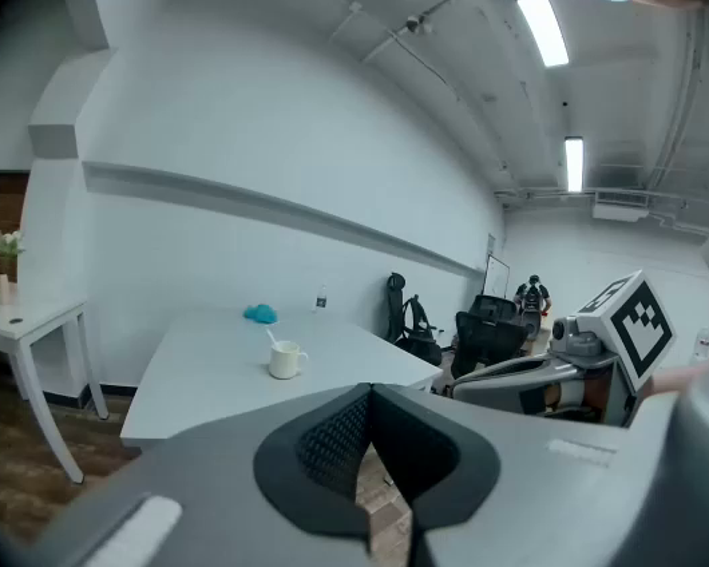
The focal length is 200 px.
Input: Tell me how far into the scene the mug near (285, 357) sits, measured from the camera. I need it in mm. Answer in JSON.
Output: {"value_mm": 546}
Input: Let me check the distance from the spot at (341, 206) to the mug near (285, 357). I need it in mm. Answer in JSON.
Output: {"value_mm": 1214}
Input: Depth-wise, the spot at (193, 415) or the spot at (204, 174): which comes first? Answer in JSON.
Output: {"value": "spot at (193, 415)"}
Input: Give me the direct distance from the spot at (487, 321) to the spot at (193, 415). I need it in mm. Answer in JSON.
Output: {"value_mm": 1460}
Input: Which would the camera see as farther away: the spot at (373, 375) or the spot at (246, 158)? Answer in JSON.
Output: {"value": "spot at (246, 158)"}
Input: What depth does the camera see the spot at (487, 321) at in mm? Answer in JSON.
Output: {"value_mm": 1140}
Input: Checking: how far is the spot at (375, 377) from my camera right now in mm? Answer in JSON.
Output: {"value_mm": 639}
